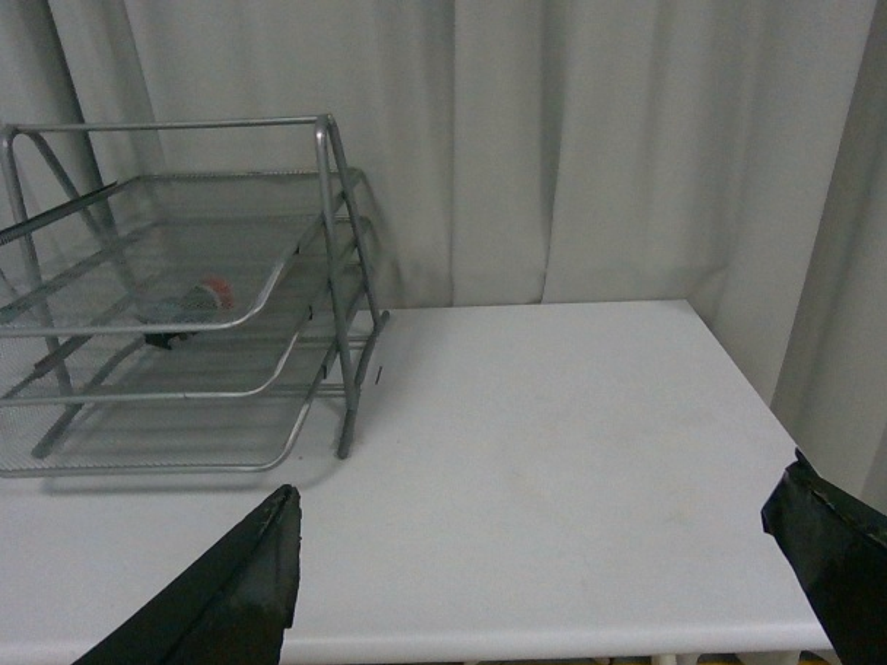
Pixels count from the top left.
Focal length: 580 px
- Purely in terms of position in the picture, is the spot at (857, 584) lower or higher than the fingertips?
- lower
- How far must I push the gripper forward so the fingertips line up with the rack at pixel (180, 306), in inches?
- 13 in
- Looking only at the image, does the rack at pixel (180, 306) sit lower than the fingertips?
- no
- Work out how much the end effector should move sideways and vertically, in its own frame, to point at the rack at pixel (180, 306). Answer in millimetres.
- left: 236 mm, down: 125 mm
